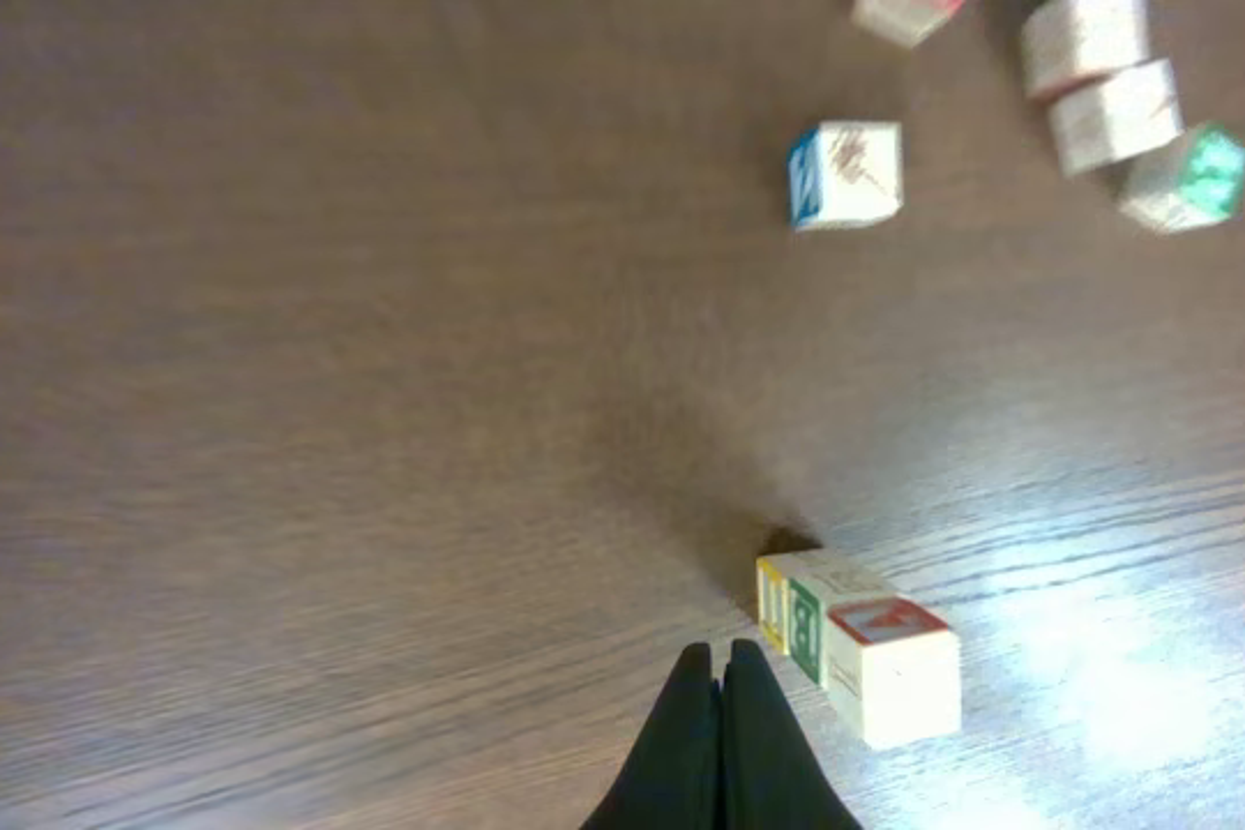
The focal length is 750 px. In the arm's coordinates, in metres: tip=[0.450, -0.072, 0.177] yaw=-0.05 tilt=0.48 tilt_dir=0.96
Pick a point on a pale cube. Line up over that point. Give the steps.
Pale cube: pixel (1082, 33)
Where the gripper would land: (592, 478)
Gap right in the image: about 0.183 m
Gap up in the image: about 0.170 m
Image right, in the arm's axes = (cos(yaw), sin(yaw)) = (cos(-0.05), sin(-0.05)) = (0.999, -0.050)
Image up, in the arm's axes = (-sin(yaw), cos(yaw)) = (0.050, 0.999)
Move = gap right * image right + gap up * image up = 0.183 * (0.999, -0.050) + 0.170 * (0.050, 0.999) = (0.191, 0.161) m
Target = tip + move = (0.450, -0.072) + (0.191, 0.161) = (0.641, 0.089) m
Length of the move = sqrt(0.191^2 + 0.161^2) = 0.250 m
Lined up already (within 0.02 m)? 0.250 >= 0.02, so no
